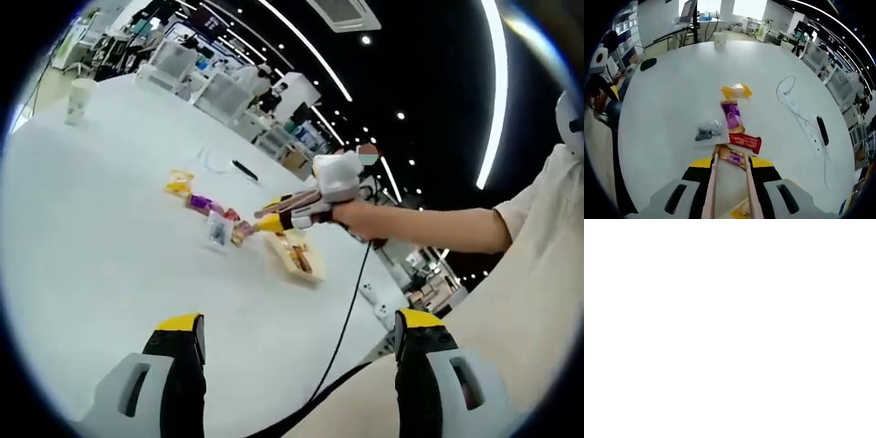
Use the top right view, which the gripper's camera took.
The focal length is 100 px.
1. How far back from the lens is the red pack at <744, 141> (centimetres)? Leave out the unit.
18.9
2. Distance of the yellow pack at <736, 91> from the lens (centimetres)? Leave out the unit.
24.3
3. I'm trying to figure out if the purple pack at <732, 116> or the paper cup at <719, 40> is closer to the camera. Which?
purple pack
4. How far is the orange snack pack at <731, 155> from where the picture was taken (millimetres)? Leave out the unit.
168
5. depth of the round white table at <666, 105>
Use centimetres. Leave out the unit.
21.8
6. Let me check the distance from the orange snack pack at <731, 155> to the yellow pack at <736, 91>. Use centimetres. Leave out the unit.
15.3
